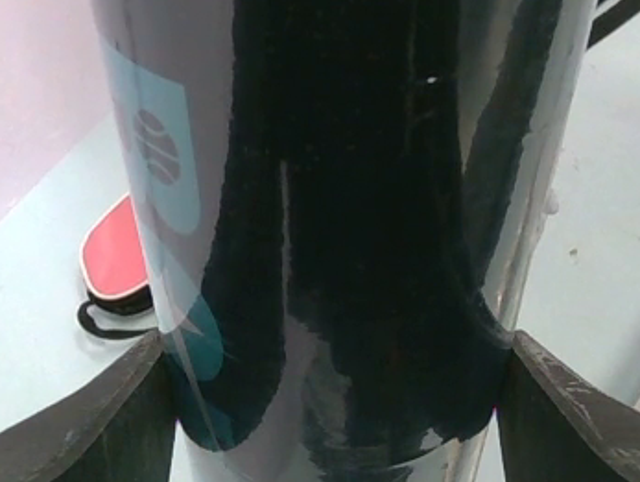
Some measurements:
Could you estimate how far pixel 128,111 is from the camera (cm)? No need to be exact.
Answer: 9
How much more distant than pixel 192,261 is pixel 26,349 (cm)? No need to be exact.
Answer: 46
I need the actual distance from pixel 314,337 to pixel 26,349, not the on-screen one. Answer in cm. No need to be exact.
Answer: 51
